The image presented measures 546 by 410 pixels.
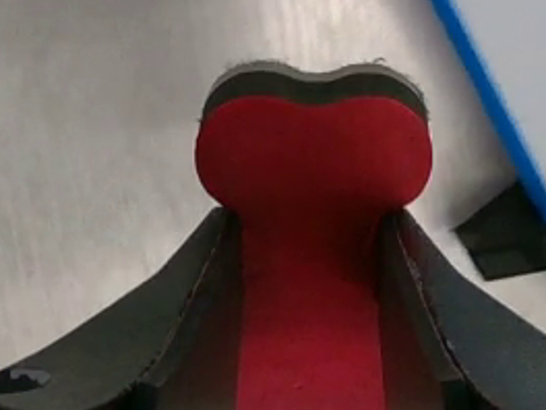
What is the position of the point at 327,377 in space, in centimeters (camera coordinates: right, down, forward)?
(1.1, 3.3, 16.0)

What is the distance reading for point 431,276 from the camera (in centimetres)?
10.6

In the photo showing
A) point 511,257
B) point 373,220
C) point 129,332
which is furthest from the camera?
point 511,257

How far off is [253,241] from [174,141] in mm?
98

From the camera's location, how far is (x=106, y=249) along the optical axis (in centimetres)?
24.4

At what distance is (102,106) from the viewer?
0.752 ft

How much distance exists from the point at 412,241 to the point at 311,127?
0.085 feet

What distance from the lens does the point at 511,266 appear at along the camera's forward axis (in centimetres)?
24.4

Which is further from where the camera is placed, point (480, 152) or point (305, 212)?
point (480, 152)

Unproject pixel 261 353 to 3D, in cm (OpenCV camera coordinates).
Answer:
(-0.2, 2.8, 15.8)

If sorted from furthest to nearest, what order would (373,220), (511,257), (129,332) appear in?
(511,257), (373,220), (129,332)

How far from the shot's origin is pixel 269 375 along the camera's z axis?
0.527ft

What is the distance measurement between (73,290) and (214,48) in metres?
0.083

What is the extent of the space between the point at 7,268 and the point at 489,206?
14.5cm

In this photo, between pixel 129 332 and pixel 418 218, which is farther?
pixel 418 218

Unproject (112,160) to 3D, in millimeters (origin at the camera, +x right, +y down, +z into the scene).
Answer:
(-46, -13, 235)

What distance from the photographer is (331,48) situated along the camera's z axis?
9.24 inches

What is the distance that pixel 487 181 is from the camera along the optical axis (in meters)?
0.257

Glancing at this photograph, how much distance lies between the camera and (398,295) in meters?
0.104

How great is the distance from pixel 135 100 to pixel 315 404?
10.7cm

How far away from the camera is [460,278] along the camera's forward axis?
0.352ft

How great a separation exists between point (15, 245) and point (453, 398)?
7.61 inches
